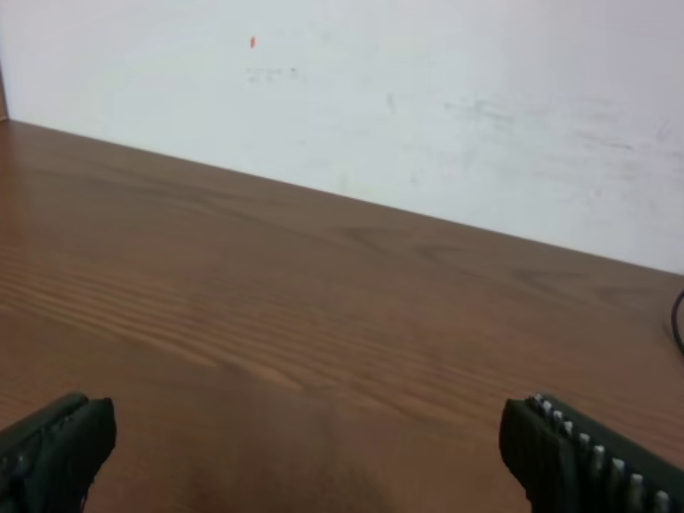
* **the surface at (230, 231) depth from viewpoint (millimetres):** 490
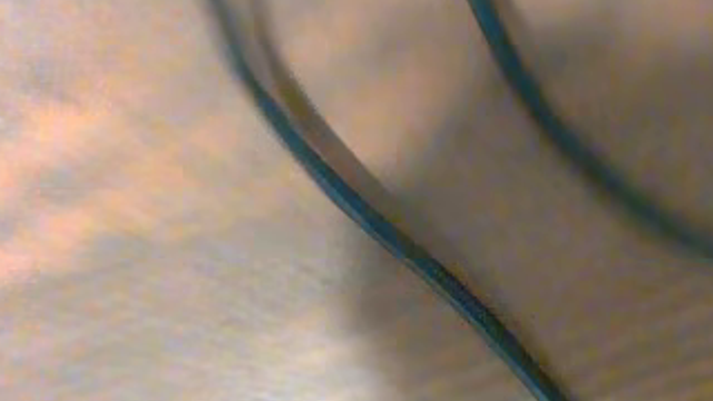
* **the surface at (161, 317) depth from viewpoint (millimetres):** 161
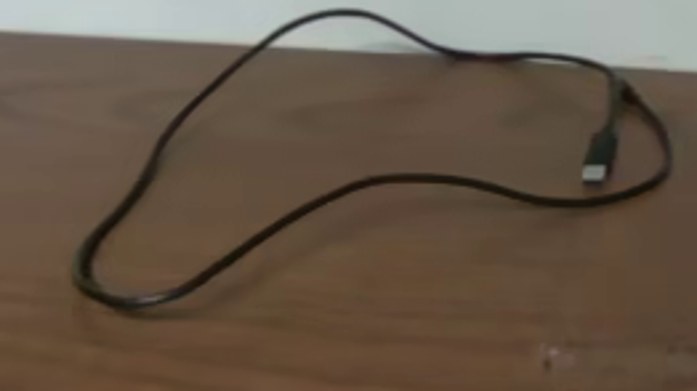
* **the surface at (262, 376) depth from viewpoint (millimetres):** 353
